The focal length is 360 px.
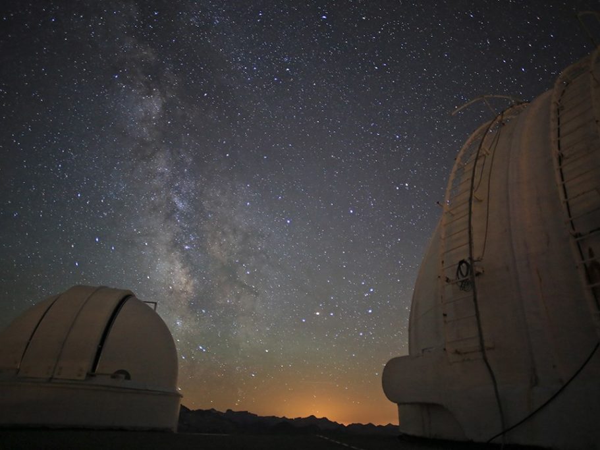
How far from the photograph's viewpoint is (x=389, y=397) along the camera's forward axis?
703cm

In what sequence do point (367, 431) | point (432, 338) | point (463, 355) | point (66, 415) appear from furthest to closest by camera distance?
point (367, 431) → point (66, 415) → point (432, 338) → point (463, 355)

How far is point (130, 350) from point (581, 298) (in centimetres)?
1341

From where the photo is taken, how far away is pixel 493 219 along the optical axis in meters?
6.43

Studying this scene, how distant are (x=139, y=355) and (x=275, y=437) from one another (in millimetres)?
6323

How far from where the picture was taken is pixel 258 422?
250 feet

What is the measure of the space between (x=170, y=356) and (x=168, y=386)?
1125 millimetres

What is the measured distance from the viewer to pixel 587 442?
169 inches

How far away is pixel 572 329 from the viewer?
4.90 m

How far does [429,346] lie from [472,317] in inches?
55.2

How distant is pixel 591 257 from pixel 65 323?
14.9m

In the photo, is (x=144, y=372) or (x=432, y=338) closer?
(x=432, y=338)

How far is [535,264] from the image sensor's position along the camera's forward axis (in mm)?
5503

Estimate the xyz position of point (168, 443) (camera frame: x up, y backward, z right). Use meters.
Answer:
(-4.09, -6.77, -2.45)

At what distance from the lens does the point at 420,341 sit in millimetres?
7428

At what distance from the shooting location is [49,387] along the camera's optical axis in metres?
11.3

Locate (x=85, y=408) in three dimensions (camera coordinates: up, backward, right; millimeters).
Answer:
(-5821, -11471, -6769)

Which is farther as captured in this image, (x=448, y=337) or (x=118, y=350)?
(x=118, y=350)

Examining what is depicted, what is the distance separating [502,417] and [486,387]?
415mm

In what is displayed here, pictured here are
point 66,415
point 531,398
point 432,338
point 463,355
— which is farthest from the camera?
point 66,415

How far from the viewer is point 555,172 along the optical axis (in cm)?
556

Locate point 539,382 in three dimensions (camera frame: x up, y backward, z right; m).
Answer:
(-2.19, -4.95, 3.34)

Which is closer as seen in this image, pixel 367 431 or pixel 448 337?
pixel 448 337
